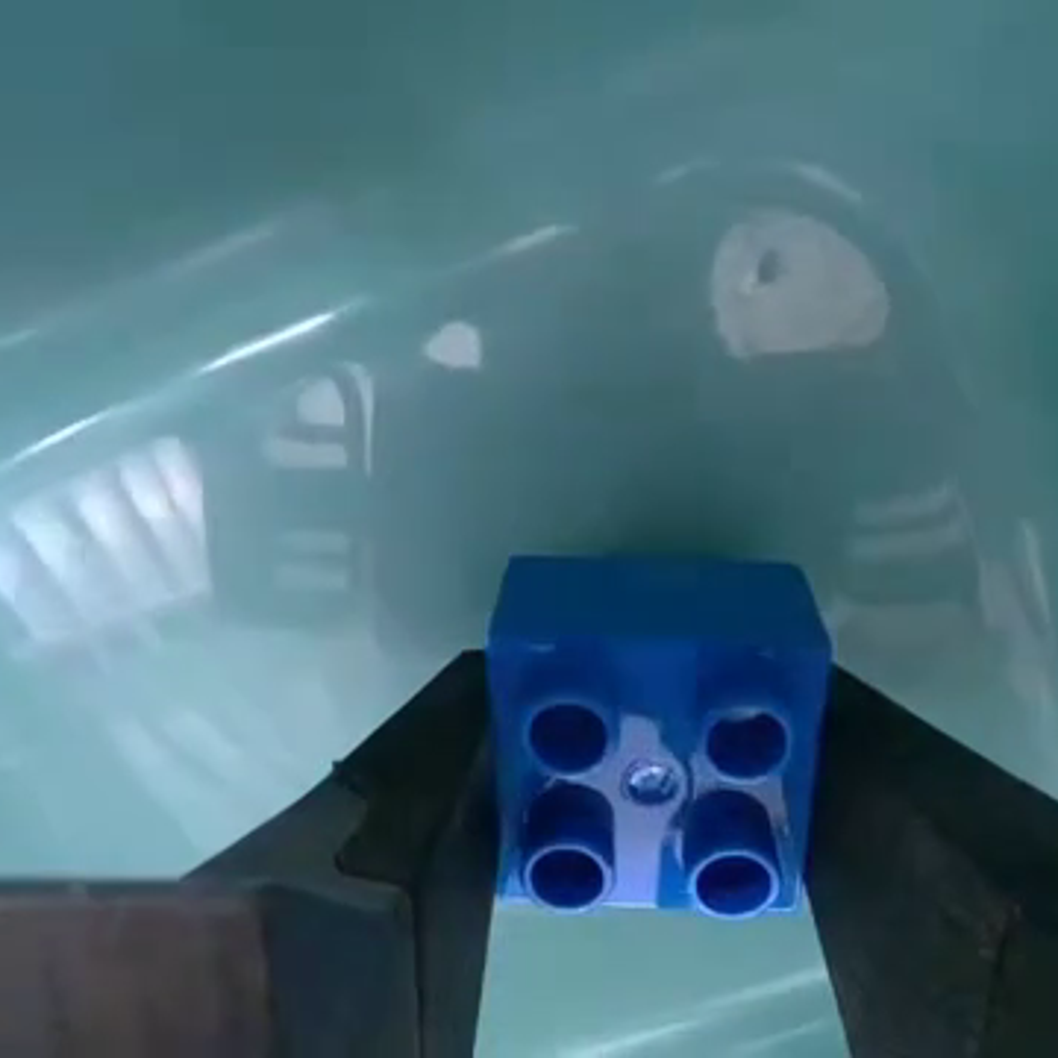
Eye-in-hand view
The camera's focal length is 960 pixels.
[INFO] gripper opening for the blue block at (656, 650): 3.0 centimetres
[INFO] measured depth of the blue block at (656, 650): 8.5 centimetres
